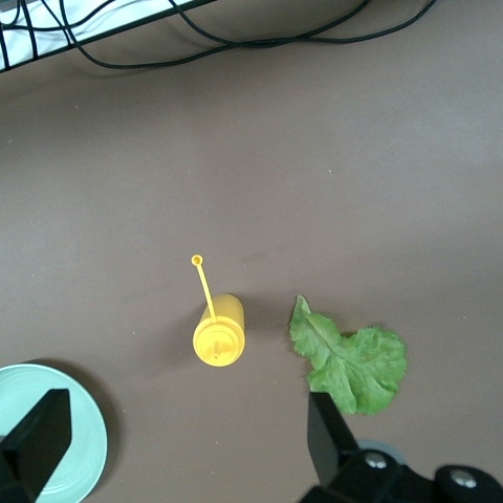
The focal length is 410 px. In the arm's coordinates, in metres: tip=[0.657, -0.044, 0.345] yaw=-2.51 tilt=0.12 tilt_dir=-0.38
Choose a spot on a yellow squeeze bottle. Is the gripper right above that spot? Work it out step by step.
Yellow squeeze bottle: at (220, 330)
Where the gripper would land: (221, 312)
Gap right in the picture ≈ 0.000 m
Gap up in the picture ≈ -0.011 m
Picture right, in the arm's axes = (cos(yaw), sin(yaw)) = (cos(-2.51), sin(-2.51)) = (-0.807, -0.590)
Picture up, in the arm's axes = (-sin(yaw), cos(yaw)) = (0.590, -0.807)
Move = gap right × picture right + gap up × picture up = 0.000 × (-0.807, -0.590) + (-0.011) × (0.590, -0.807) = (-0.006, 0.009) m
Target = tip + move = (0.657, -0.044) + (-0.006, 0.009) = (0.651, -0.035) m
Distance to move = √((-0.006)² + 0.009²) = 0.011 m
Lined up (within 0.02 m)? 0.011 < 0.02, so yes
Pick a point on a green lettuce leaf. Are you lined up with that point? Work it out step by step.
Green lettuce leaf: at (359, 367)
Where the gripper would land: (221, 312)
Gap right in the picture ≈ 0.161 m
Gap up in the picture ≈ -0.085 m
Picture right, in the arm's axes = (cos(yaw), sin(yaw)) = (cos(-2.51), sin(-2.51)) = (-0.807, -0.590)
Picture up, in the arm's axes = (-sin(yaw), cos(yaw)) = (0.590, -0.807)
Move = gap right × picture right + gap up × picture up = 0.161 × (-0.807, -0.590) + (-0.085) × (0.590, -0.807) = (-0.180, -0.026) m
Target = tip + move = (0.657, -0.044) + (-0.180, -0.026) = (0.477, -0.070) m
Distance to move = √((-0.180)² + (-0.026)²) = 0.182 m
Lined up (within 0.02 m)? 0.182 ≥ 0.02, so no
